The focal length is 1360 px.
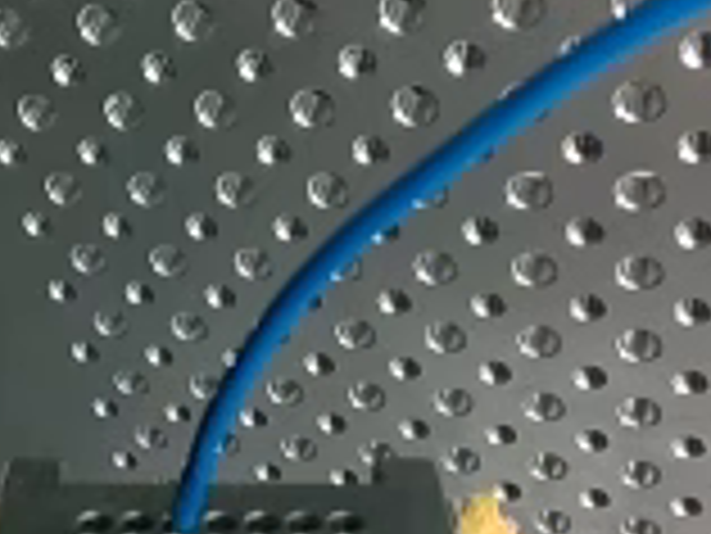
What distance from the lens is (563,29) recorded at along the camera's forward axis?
0.250 meters

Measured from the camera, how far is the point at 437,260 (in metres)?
0.293

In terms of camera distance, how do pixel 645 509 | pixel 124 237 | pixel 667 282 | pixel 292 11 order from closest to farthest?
1. pixel 292 11
2. pixel 667 282
3. pixel 124 237
4. pixel 645 509

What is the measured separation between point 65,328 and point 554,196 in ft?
0.414

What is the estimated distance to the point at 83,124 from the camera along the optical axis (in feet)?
0.935

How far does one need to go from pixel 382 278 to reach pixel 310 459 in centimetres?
6.7

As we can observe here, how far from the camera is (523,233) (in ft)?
0.922

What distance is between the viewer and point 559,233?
279 mm

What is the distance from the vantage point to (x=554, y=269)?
0.286 metres

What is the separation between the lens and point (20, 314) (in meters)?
0.330

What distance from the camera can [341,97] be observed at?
0.878 ft

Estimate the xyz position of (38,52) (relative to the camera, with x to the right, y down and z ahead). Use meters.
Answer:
(-0.064, -0.044, 0.275)

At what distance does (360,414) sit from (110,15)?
0.115 metres

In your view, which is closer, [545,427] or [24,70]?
[24,70]

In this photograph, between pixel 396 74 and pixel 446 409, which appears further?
pixel 446 409

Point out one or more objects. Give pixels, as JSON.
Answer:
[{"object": "blue cable", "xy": [495, 115]}]

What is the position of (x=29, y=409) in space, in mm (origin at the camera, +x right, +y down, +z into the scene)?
(-86, 38, 353)

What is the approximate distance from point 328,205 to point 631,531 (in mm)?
115
